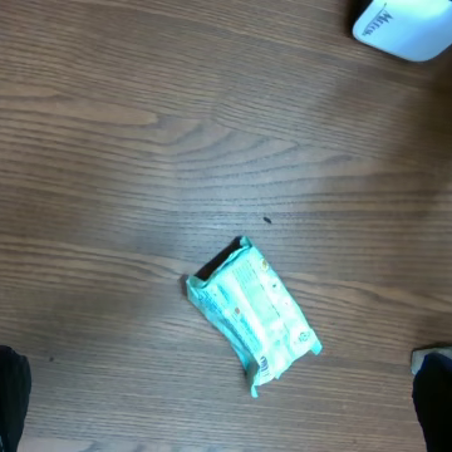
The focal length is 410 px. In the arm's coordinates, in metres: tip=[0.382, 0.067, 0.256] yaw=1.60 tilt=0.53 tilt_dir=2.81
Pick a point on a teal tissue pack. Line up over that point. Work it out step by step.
Teal tissue pack: at (237, 293)
Going straight down, the gripper lands at: (156, 276)
Gap right in the image ~ 0.065 m
Gap up in the image ~ -0.011 m
Image right, in the arm's axes = (cos(yaw), sin(yaw)) = (cos(1.60), sin(1.60)) = (-0.029, 1.000)
Image up, in the arm's axes = (-sin(yaw), cos(yaw)) = (-1.000, -0.029)
Move = gap right * image right + gap up * image up = 0.065 * (-0.029, 1.000) + (-0.011) * (-1.000, -0.029) = (0.009, 0.065) m
Target = tip + move = (0.382, 0.067) + (0.009, 0.065) = (0.391, 0.132) m
Length of the move = sqrt(0.009**2 + 0.065**2) = 0.066 m
Lined up before the move (within 0.02 m)? 0.066 >= 0.02, so no
